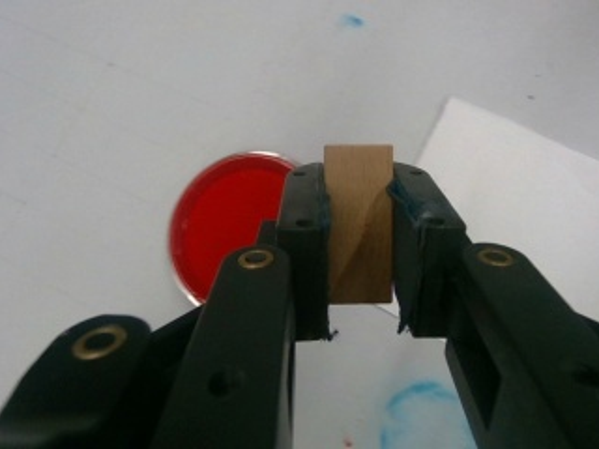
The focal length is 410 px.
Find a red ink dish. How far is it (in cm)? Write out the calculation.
Location: (227, 223)
Opposite edges: (173, 269), (272, 154)
Size in the image = sqrt((272 - 173)**2 + (269 - 154)**2) = 152 px
Actual size ~ 7.0 cm
Distance from the camera = focal length * actual size / size in the image = 410 * 7.0 / 152 = 18.9 cm
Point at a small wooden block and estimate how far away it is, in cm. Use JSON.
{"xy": [362, 223], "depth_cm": 9.2}
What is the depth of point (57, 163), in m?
0.220
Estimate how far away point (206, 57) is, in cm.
22.2
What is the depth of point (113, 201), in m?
0.212
